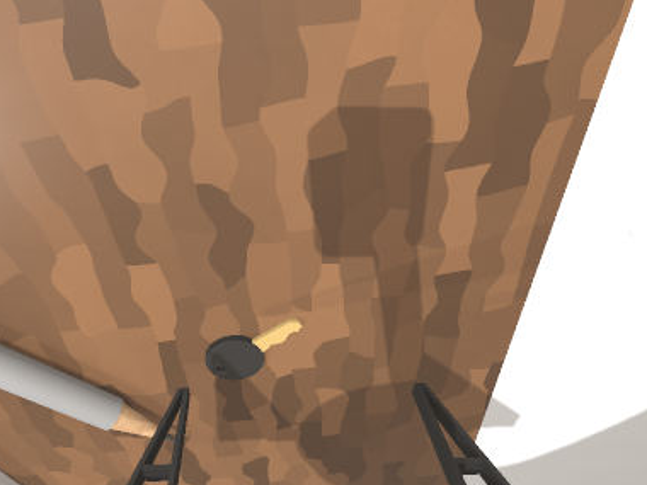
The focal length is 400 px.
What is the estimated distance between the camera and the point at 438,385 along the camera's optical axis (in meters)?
0.197

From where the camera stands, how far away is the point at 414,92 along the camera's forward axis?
120 mm

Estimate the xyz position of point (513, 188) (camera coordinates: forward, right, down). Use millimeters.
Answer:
(144, 58, -16)

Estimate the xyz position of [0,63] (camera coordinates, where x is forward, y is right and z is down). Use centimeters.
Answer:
(9.1, -8.1, -4.5)

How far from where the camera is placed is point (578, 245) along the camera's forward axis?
16.5 cm

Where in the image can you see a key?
(246,351)

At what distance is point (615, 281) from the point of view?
0.179 m

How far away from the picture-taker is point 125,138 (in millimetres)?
107

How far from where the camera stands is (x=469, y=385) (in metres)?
0.201

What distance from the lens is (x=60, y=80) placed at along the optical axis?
0.096 metres

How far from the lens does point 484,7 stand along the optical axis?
4.43 inches
